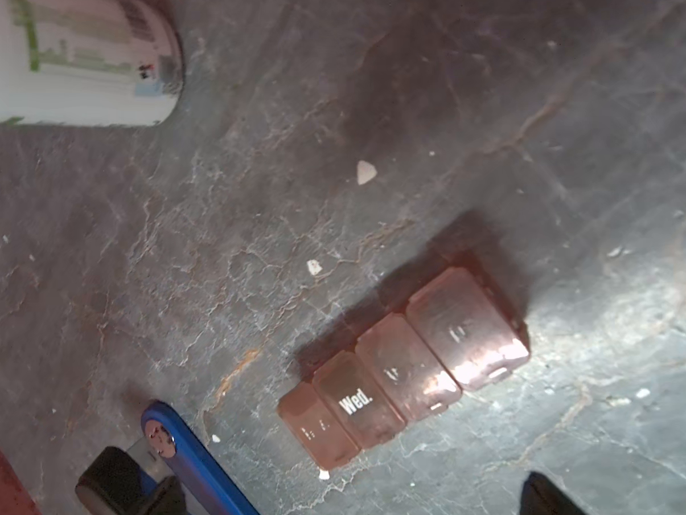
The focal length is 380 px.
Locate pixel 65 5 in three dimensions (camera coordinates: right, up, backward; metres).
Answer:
(-0.092, 0.078, -0.134)

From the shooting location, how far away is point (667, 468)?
13.7 cm

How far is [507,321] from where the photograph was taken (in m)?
0.127

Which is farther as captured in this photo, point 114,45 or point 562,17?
point 114,45

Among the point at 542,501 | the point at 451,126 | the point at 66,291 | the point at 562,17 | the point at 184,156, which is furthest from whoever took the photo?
the point at 66,291

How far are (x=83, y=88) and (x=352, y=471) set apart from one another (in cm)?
20.4

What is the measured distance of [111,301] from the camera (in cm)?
25.4

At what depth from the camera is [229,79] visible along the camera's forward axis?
6.90 inches

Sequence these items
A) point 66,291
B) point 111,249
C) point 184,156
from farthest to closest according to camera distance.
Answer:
point 66,291
point 111,249
point 184,156

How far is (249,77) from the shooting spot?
0.171 metres

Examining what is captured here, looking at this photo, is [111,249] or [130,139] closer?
[130,139]

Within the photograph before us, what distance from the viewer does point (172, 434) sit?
25.2 cm

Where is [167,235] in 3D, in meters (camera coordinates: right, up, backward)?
(-0.097, 0.011, -0.216)

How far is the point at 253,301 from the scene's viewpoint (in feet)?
0.663

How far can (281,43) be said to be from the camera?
16.0 centimetres

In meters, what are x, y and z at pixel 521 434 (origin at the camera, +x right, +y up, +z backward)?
(0.076, -0.071, -0.158)

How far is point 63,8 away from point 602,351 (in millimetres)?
216

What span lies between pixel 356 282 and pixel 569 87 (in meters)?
0.103

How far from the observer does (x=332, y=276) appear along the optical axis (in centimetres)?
17.8

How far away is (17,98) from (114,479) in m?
0.192

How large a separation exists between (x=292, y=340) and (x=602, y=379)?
0.136 metres

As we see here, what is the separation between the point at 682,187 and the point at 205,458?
0.277m
